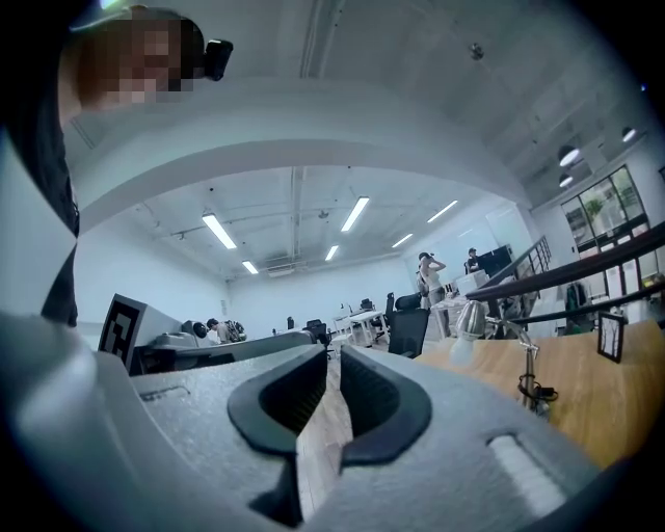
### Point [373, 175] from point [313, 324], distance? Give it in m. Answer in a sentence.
It's about 3.35 meters.

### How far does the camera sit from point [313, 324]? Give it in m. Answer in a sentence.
It's 3.09 meters away.

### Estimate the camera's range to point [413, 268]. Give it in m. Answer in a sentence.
Point [413, 268] sits about 5.47 meters away.

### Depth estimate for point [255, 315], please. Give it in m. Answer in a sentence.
The depth is 4.77 meters.

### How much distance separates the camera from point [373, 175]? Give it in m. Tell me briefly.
About 2.94 meters.

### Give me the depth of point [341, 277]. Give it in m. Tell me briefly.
5.36 meters from the camera.

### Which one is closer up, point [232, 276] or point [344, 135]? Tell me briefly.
Point [344, 135], by the look of it.

